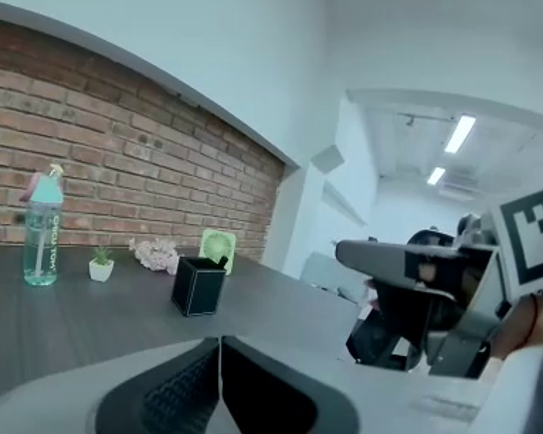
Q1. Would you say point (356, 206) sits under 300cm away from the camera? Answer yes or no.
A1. No

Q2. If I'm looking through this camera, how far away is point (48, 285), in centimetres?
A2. 31

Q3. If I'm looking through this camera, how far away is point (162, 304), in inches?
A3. 17

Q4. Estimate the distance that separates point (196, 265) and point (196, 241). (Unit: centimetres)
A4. 62

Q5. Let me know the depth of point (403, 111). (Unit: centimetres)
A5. 304

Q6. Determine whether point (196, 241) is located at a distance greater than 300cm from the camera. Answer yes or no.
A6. No

